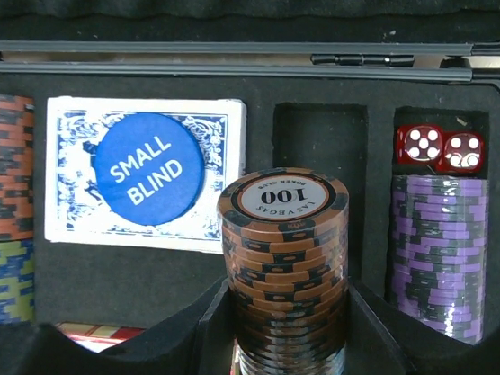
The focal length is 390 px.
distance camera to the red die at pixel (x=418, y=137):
17.1 cm
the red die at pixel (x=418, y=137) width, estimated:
2.0 cm
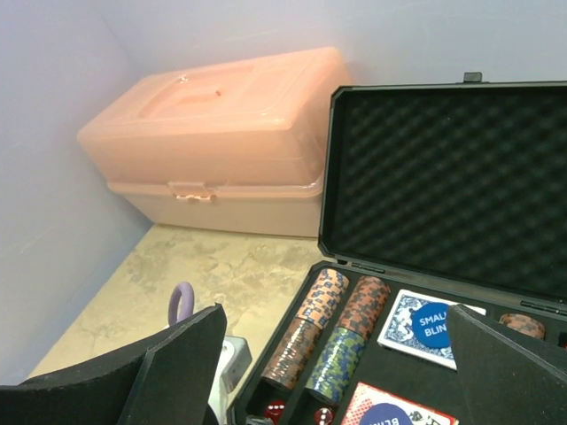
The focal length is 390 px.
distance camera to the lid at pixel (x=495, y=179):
39.8 cm
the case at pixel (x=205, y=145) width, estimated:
26.8 cm
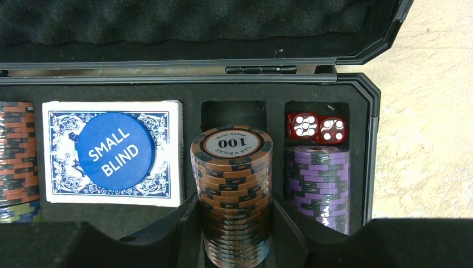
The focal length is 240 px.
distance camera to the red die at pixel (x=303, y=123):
15.5 cm
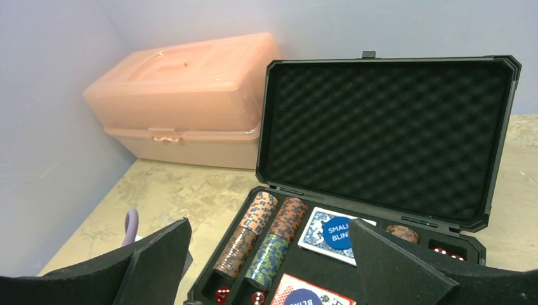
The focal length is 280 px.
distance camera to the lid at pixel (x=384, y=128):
39.6 cm
